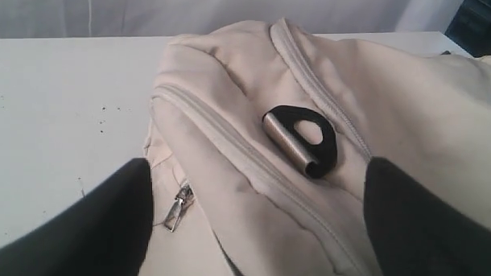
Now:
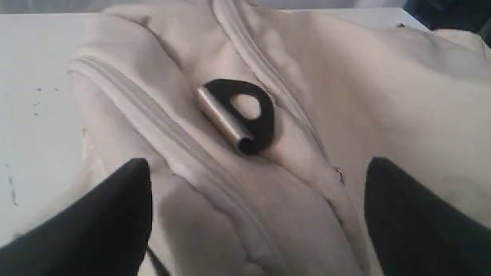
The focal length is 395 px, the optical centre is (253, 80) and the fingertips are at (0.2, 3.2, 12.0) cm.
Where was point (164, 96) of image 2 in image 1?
[238, 121]
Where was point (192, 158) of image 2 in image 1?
[272, 178]
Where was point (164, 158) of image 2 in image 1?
[247, 178]
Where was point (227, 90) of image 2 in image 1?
[290, 116]
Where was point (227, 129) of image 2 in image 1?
[295, 153]
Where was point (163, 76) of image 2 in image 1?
[234, 102]
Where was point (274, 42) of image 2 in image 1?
[329, 70]
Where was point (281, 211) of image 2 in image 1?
[354, 231]
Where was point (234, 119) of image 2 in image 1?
[300, 144]
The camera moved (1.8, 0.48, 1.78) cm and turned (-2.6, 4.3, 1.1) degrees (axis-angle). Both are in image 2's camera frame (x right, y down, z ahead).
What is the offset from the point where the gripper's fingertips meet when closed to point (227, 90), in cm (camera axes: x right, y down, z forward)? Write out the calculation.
Same point in image 1: (290, 116)
Lens distortion: small
Without the rotation = (290, 116) rotated by (2.6, -4.3, -1.1) degrees = (261, 97)
Disparity in x = 261 − 227 = 34 px
Pixels from centre = 261 − 253 = 8 px
Depth = (focal length × move right − pixels from centre × move ahead) ÷ disparity = (395 × 1.8 − 8 × 1.78) ÷ 34 = (711 − 14.24) ÷ 34 = 696.76 ÷ 34 = 20.5 cm
Right of the camera = (x − centre x) × depth ÷ focal length = (227 − 253) × 20.5 ÷ 395 = -1.3 cm
Down from the camera = (y − centre y) × depth ÷ focal length = (90 − 80) × 20.5 ÷ 395 = 0.5 cm
From the fingertips = (right, down, depth) − fingertips = (-1.3, 0.5, 20.5) − (0.2, 3.2, 12.0) = (-1.5, -2.7, 8.5) cm
Between the fingers? no
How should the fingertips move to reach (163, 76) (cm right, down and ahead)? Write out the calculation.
Same point in image 1: (234, 102)
Lens distortion: small
Without the rotation = (234, 102) rotated by (2.6, -4.3, -1.1) degrees = (204, 85)
Disparity in x = 204 − 163 = 41 px
Pixels from centre = 204 − 253 = -49 px
Depth = (focal length × move right − pixels from centre × move ahead) ÷ disparity = (395 × 1.8 − (-49) × 1.78) ÷ 41 = (711 − (-87.22)) ÷ 41 = 798.22 ÷ 41 = 19.5 cm
Right of the camera = (x − centre x) × depth ÷ focal length = (163 − 253) × 19.5 ÷ 395 = -4.4 cm
Down from the camera = (y − centre y) × depth ÷ focal length = (76 − 80) × 19.5 ÷ 395 = -0.2 cm
From the fingertips = (right, down, depth) − fingertips = (-4.4, -0.2, 19.5) − (0.2, 3.2, 12.0) = (-4.6, -3.4, 7.5) cm
Between the fingers? no
